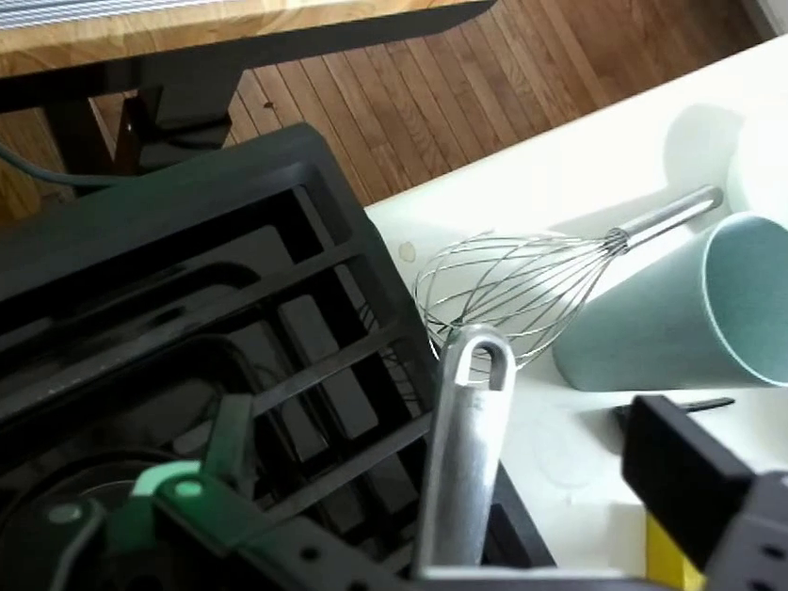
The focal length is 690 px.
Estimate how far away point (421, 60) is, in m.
1.626
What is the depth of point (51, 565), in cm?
9.6
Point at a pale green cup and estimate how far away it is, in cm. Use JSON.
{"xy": [665, 311], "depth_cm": 34.4}
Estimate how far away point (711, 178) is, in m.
0.522
